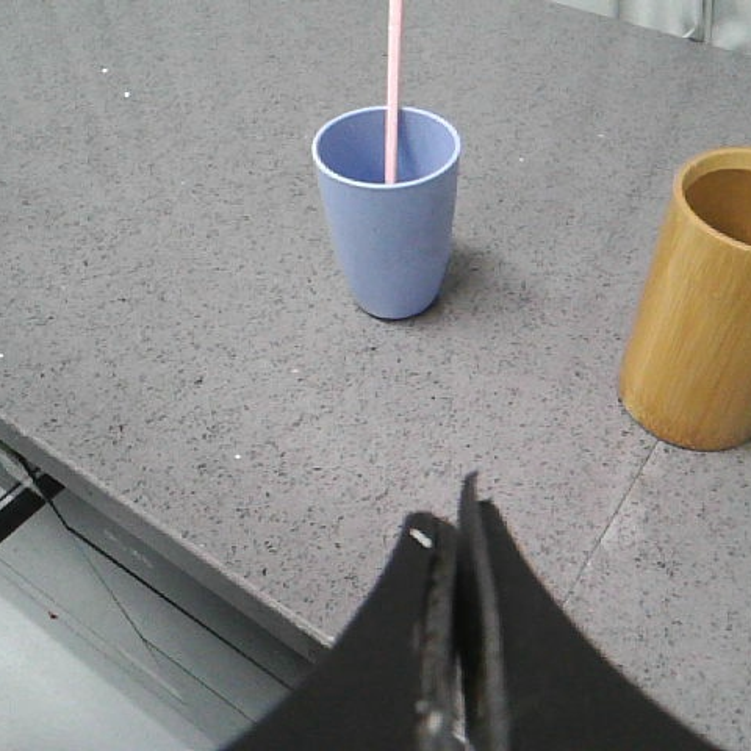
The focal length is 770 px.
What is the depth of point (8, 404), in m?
0.420
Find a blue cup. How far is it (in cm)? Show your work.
Location: (390, 230)
Endpoints: (326, 212), (452, 212)
Size in pixels = 452 - 326 = 126 px
Physical size ≈ 6.8 cm
Depth = focal length * physical size / size in pixels = 770 * 6.8 / 126 = 41.6 cm
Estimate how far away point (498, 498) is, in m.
0.383
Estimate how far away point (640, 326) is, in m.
0.388
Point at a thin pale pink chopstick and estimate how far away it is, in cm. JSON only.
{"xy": [393, 152], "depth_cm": 43.3}
